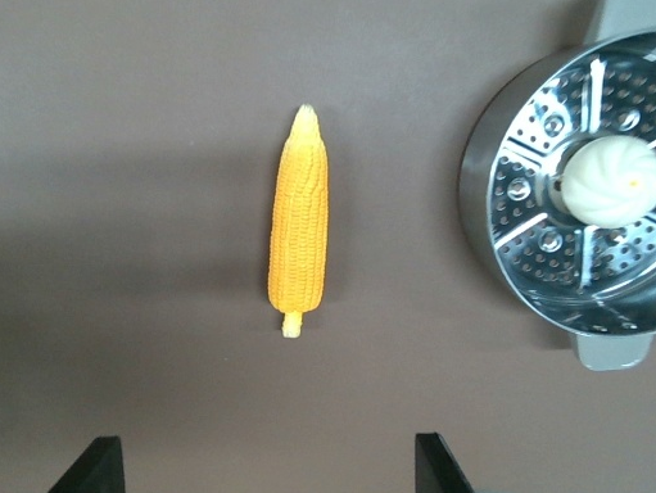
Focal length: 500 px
### Quick sanity check: the point at (512,153) more than 88 cm out from the camera?
No

### From where the camera sits, does the point at (615,484) lie nearer than the bun at (614,181)?
No

### Range to the point at (161,388)? (in cm)
49.9 cm

### Estimate the camera's range to the point at (54,71). (in cm)
41.6 cm

### Need depth of the point at (35,361) from the camera. (in cm)
48.7 cm

### What's the distance between the point at (161,388) and the bun at (614,181)? (in cm)
46.0 cm

### the depth at the point at (539,247)? (in cm)
47.4 cm

### What's the distance to the point at (121,89) from the camera position? (in cm)
42.3 cm

